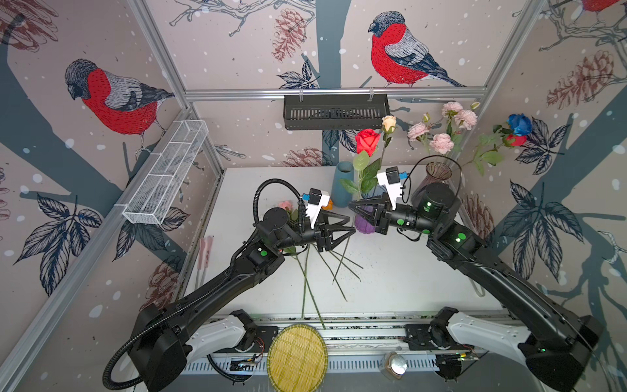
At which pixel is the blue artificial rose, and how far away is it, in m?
(520, 124), 0.729 m
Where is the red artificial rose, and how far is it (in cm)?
(487, 152), 81.4 cm
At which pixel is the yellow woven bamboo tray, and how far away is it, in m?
(297, 358), 0.704 m
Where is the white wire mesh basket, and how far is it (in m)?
(149, 208), 0.702 m
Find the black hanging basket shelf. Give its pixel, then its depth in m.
(325, 110), 1.103 m
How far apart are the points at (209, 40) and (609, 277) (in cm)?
131.4
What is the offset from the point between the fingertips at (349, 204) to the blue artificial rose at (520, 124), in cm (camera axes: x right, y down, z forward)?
54.1, -23.6, 13.2
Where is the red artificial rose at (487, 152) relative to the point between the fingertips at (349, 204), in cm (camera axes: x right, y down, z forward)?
49.8, -16.6, 21.7
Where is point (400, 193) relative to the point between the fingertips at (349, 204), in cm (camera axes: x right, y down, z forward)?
11.1, -2.9, -4.9
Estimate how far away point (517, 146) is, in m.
0.787
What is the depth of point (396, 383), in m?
0.676
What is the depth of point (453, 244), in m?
0.482
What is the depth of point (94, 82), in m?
0.613
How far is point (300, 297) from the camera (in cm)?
83.3
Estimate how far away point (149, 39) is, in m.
0.796
